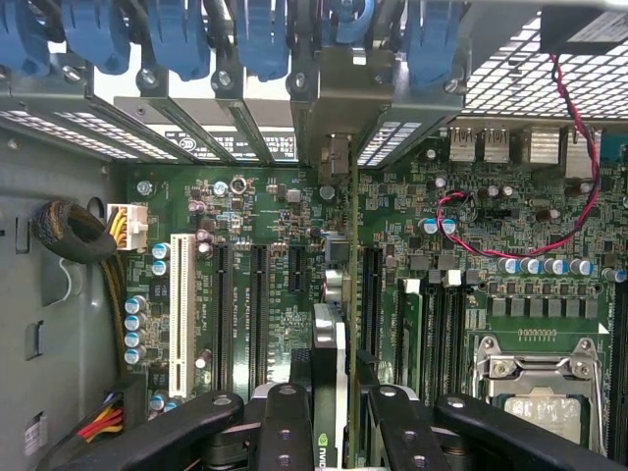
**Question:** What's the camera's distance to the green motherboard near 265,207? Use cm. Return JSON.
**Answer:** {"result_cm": 21.3}

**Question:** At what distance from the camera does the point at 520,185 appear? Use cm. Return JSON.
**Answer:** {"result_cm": 21.3}

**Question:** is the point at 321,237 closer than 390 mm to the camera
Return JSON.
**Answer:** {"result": true}

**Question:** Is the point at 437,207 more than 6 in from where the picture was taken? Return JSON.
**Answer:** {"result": true}

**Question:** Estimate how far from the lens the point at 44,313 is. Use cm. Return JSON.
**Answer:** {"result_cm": 16.0}

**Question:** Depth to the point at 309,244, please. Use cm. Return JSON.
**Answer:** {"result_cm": 21.4}

